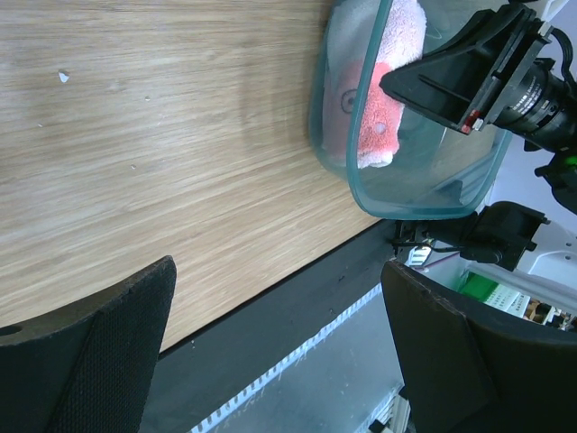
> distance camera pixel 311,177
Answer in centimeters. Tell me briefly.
From the viewpoint of this photo, pixel 311,177 is 34.6 centimeters away.
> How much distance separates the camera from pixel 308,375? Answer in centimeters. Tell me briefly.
The camera is separated from pixel 308,375 by 47.5 centimeters.
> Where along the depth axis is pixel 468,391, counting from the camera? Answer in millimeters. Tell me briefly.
The camera sees pixel 468,391 at a depth of 79 millimeters.
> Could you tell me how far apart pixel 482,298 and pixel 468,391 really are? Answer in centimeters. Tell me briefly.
Pixel 468,391 lies at a distance from pixel 482,298 of about 90.8 centimeters.
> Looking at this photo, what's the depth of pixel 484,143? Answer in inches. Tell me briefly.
Looking through the camera, pixel 484,143 is about 20.7 inches away.
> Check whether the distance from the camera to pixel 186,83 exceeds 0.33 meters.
No
